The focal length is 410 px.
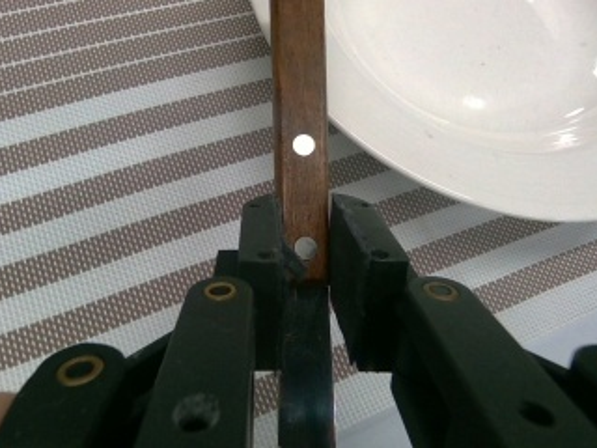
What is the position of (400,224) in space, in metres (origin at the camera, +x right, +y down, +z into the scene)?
(0.041, 0.000, 0.168)

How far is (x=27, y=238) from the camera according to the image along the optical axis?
0.448 ft

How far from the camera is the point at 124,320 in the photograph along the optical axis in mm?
136

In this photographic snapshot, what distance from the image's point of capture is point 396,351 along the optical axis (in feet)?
0.259

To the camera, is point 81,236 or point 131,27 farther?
point 131,27

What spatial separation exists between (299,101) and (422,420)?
2.86 inches

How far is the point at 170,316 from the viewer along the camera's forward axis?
0.458 feet

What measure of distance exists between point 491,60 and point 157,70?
153mm

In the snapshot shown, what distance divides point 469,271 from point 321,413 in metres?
0.103

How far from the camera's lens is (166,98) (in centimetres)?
16.4

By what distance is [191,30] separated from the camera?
6.95 inches

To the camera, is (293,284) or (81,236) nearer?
(293,284)

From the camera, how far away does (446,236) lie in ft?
0.560

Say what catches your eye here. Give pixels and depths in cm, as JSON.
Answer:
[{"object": "wooden handle", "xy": [299, 140], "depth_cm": 9.8}]

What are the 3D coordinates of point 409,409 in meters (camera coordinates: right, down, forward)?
(0.020, 0.033, 0.074)

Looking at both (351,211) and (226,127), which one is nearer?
(351,211)

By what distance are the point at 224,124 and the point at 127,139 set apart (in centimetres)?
3.9

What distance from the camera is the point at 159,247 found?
5.72 inches
